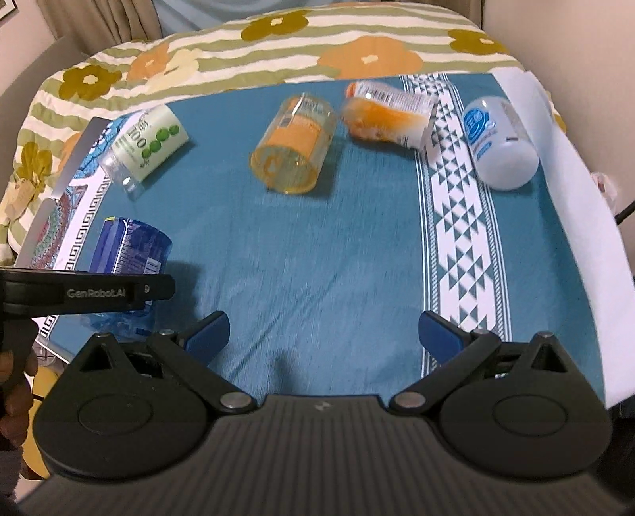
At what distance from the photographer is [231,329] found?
0.718 feet

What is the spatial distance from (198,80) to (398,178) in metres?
0.826

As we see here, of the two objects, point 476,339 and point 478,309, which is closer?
point 476,339

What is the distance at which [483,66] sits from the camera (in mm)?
582

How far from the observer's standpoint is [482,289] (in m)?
0.203

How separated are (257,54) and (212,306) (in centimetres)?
85.7

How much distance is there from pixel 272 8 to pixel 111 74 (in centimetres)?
86.2

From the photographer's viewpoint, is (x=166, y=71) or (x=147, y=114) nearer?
(x=147, y=114)

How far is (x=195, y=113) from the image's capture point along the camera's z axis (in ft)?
1.206

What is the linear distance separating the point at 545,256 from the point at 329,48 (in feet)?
2.664

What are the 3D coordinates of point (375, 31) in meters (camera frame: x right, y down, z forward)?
(0.172, -0.682, 0.749)

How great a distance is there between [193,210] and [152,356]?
0.231 meters

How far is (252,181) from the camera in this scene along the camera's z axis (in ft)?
0.934

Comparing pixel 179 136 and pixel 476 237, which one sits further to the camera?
pixel 179 136

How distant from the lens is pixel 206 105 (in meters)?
0.373

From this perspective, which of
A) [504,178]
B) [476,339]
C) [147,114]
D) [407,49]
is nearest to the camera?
[476,339]

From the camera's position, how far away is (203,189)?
0.958 ft

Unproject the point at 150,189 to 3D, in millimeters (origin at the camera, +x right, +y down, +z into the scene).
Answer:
(-205, -68, 308)

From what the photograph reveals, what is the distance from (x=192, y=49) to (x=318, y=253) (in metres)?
1.111

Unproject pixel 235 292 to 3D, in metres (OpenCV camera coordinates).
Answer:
(-0.070, 0.038, 0.233)

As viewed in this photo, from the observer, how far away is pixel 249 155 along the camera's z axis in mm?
304

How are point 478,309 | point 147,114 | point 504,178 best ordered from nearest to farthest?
point 478,309, point 504,178, point 147,114

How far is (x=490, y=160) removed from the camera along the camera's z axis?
212mm
